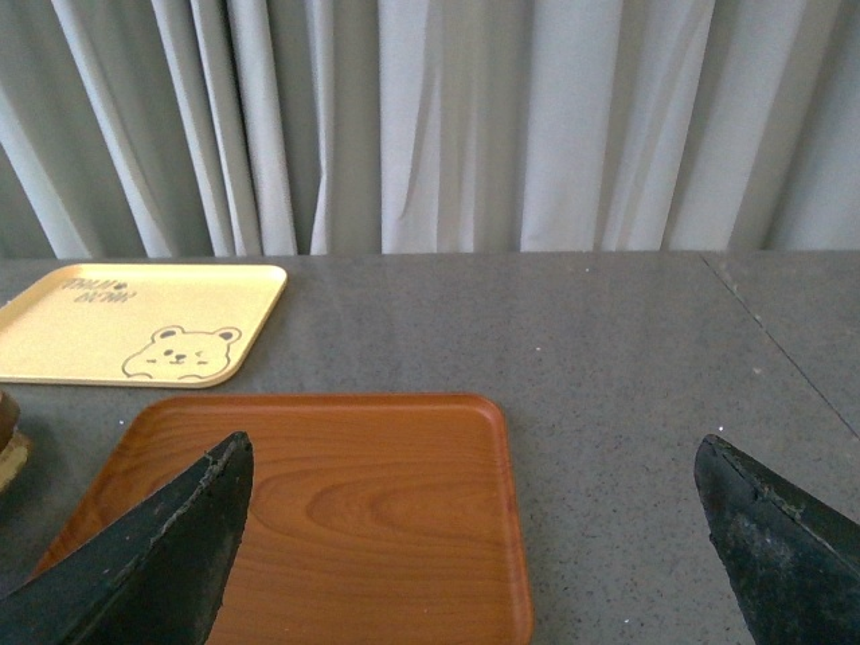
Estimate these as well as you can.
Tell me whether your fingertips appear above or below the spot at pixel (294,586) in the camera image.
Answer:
above
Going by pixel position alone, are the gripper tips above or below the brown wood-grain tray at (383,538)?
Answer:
above
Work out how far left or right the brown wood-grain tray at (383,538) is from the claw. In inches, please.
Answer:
left by 1.6 in
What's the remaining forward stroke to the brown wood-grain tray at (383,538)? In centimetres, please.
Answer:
16.0 cm
